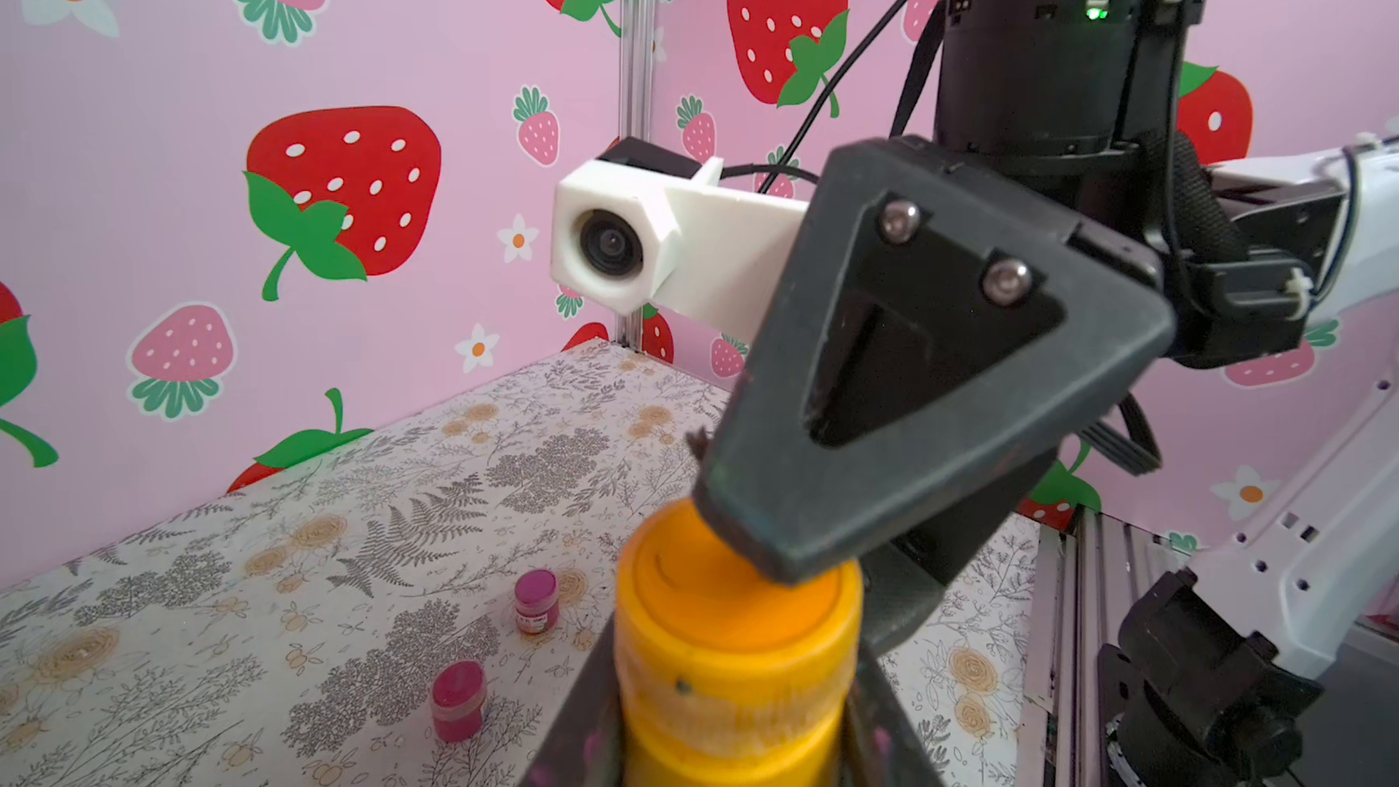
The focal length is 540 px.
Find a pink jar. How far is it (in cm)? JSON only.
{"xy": [539, 583], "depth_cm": 43.1}
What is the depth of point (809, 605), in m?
0.067
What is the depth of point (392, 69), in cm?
55.0
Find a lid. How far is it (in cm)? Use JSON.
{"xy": [705, 594], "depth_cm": 6.7}
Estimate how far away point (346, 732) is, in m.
0.354
